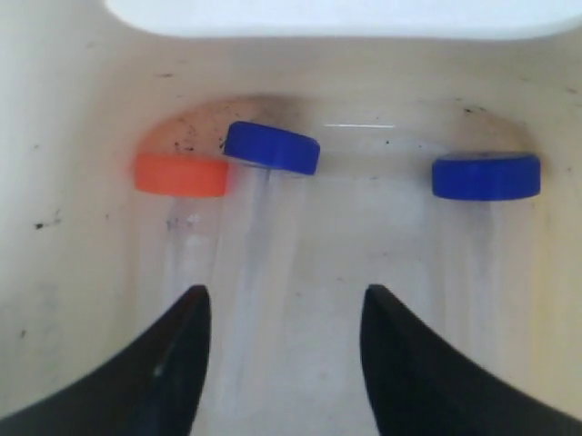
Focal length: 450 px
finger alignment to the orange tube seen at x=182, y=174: left by 1.5 inches, up by 1.0 inches
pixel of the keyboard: no keyboard in this image
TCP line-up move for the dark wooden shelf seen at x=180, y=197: no dark wooden shelf visible
